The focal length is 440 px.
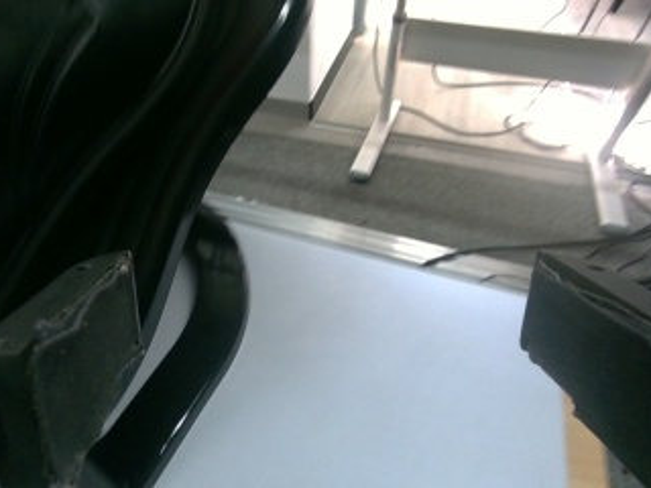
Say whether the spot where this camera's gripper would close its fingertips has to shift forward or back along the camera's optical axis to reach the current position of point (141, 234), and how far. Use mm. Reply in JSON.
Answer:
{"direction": "forward", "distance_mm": 79}

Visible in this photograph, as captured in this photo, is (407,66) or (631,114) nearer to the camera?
(631,114)

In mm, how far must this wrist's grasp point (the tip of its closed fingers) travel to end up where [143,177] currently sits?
124

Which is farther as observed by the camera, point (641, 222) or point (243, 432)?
point (641, 222)

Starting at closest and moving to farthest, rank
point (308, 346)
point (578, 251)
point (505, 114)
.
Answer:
point (308, 346), point (578, 251), point (505, 114)

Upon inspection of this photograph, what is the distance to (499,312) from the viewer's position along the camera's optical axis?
33.8 cm

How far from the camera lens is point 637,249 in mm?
1296

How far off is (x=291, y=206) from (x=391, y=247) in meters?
0.335

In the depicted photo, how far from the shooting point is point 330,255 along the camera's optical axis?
0.369 meters

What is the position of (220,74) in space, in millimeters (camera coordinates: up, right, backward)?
(78, -48, -199)

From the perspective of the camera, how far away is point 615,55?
136.8 cm

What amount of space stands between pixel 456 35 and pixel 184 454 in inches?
59.18

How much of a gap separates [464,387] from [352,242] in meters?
0.960

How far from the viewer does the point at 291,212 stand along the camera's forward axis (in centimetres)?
133.3

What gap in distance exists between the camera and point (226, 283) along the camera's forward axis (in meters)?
0.329

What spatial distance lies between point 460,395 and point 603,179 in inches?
57.57

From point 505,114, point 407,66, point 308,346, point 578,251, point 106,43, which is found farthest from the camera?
point 407,66

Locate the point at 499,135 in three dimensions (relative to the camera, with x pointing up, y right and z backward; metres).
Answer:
(0.404, 0.641, -1.687)

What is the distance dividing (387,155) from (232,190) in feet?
1.818

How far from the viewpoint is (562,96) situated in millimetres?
1890

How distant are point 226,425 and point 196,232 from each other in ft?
0.527

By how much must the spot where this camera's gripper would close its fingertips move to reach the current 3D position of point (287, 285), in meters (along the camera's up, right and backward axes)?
(-0.026, -0.030, -0.232)

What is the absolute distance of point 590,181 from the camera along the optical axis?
4.954 ft

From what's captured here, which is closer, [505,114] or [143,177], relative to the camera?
[143,177]

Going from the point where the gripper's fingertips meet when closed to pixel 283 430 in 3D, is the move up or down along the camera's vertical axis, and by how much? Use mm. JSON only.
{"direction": "down", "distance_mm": 108}

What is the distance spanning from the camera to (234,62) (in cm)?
20.0

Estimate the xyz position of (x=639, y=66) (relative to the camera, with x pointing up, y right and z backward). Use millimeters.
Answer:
(526, 924, -1370)
